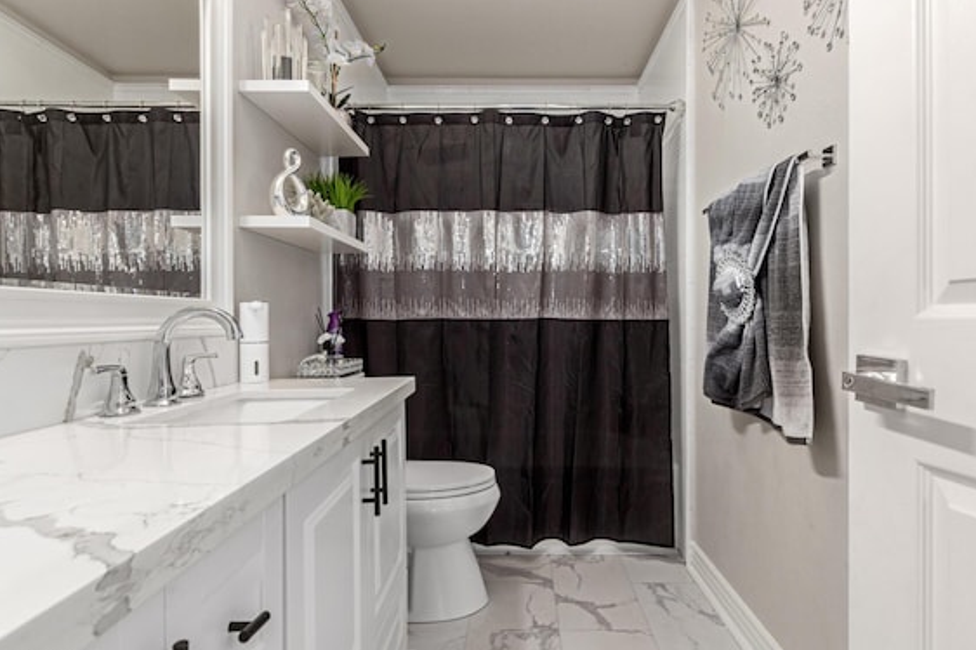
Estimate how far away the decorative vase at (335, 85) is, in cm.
199.9
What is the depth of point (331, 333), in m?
2.160
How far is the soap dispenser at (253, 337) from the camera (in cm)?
161.2
